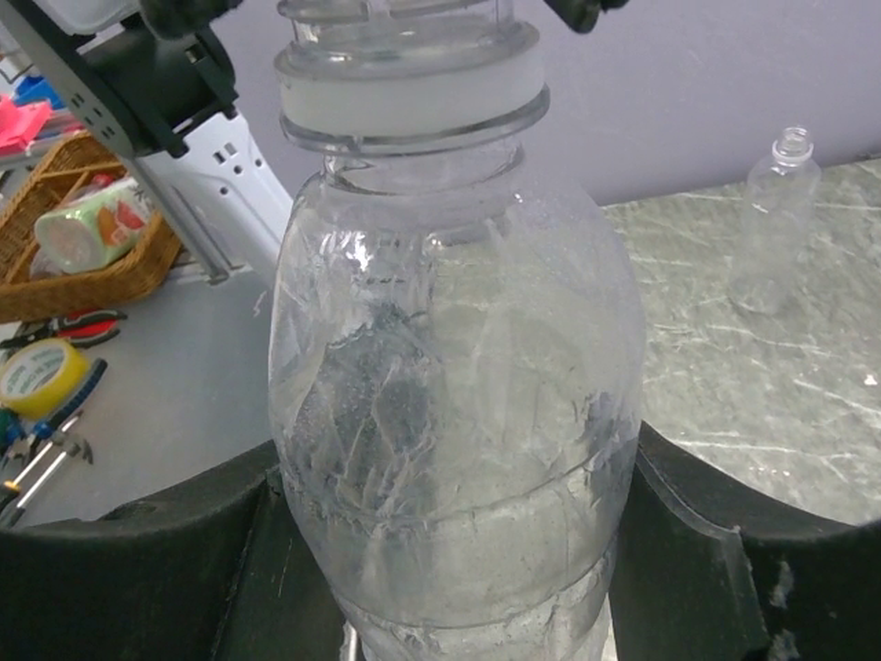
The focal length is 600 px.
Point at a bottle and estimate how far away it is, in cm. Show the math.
Location: (786, 175)
Endpoints: (742, 212), (808, 225)
Span in the image = √((808 - 742)² + (225 - 212)²) = 67 px
Physical span ≈ 6.2 cm
Depth = focal length · physical span / span in the image = 600 · 6.2 / 67 = 55.5 cm
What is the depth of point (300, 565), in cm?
9.6
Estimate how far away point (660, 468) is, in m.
0.094
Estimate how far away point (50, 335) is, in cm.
79.3
